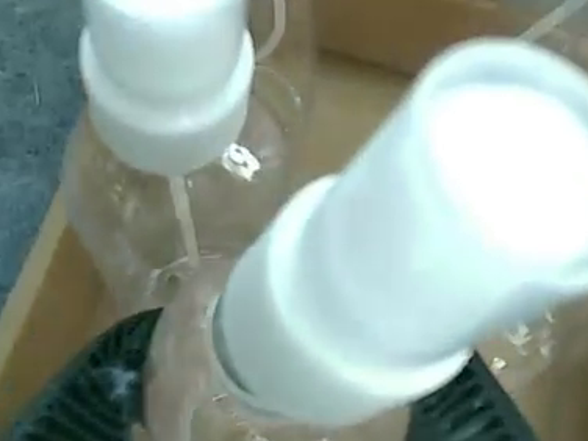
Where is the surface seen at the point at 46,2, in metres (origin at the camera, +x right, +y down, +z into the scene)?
(-0.084, -0.074, 0.239)

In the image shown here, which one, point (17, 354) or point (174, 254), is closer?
point (174, 254)

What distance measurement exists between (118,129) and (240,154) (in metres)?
0.023

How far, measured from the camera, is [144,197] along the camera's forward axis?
11.2 centimetres

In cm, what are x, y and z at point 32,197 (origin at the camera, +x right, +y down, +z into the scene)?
(-7.8, -0.7, 21.2)

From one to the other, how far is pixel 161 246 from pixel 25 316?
0.053 meters

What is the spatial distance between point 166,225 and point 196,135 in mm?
29

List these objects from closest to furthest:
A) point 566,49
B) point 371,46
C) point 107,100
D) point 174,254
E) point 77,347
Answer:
point 107,100 < point 174,254 < point 566,49 < point 77,347 < point 371,46

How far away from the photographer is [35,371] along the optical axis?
0.167 meters

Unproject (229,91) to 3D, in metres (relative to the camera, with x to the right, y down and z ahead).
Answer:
(-0.008, -0.017, 0.090)

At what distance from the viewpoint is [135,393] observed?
99mm

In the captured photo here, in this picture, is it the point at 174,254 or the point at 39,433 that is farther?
the point at 174,254

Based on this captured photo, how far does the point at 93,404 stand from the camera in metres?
0.095

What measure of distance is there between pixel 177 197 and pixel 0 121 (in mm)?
135

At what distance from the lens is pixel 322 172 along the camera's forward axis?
0.220 m

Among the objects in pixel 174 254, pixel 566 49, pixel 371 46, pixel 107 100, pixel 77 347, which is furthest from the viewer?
pixel 371 46

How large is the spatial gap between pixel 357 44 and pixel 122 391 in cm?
16.0

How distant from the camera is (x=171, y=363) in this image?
0.099 meters

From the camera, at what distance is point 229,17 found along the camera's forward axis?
0.074 metres

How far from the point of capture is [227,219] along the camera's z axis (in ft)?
0.392

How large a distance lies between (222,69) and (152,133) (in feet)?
0.045

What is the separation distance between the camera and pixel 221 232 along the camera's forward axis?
0.398 feet

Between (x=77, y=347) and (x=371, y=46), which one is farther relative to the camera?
(x=371, y=46)
